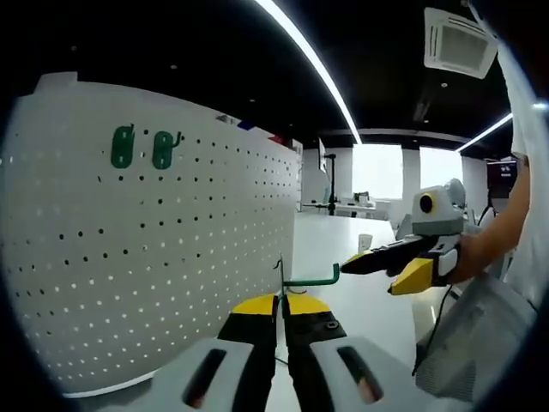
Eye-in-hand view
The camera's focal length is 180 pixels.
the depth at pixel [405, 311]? 311mm.
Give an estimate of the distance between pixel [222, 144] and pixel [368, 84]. 3383mm.
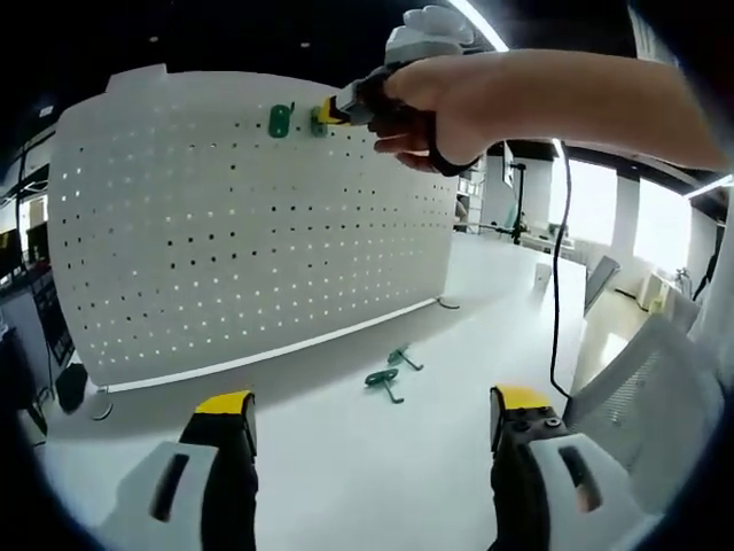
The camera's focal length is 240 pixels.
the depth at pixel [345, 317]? 395mm.
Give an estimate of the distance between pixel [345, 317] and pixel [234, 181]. 266mm.
